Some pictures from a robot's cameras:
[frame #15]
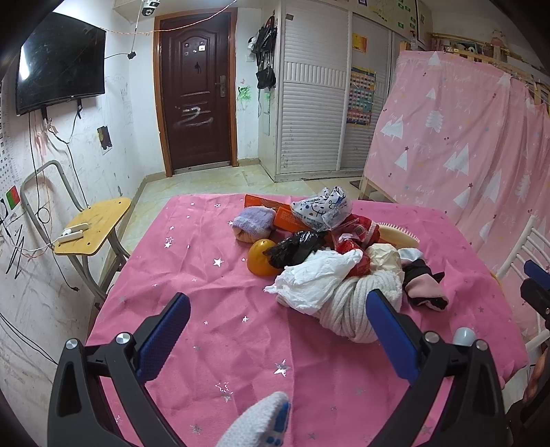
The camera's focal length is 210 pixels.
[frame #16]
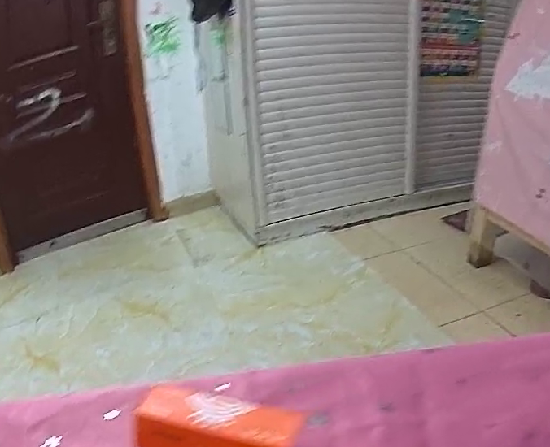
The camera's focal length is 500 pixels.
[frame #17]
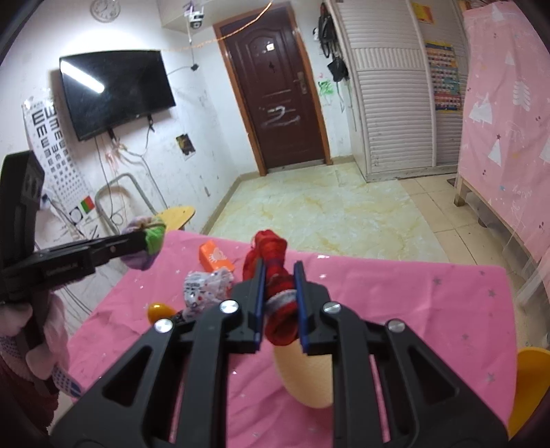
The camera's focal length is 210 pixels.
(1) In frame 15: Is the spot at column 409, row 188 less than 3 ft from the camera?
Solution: no
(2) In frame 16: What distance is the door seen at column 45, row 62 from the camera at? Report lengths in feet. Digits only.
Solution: 7
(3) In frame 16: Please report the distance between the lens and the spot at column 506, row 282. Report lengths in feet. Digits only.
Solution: 6
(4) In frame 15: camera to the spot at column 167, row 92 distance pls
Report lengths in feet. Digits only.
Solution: 6
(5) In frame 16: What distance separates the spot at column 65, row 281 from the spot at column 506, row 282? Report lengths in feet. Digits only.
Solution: 6
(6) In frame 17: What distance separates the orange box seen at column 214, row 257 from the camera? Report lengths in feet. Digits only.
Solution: 1
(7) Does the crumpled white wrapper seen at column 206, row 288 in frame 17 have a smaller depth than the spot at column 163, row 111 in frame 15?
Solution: yes
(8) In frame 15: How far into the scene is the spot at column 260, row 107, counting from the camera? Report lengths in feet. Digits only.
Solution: 7
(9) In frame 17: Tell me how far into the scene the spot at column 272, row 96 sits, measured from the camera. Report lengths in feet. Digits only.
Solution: 7
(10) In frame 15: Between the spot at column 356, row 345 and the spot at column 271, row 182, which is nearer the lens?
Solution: spot at column 356, row 345
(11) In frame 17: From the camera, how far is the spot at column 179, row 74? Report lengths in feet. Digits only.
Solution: 5
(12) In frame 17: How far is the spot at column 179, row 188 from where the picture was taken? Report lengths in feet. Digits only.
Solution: 5
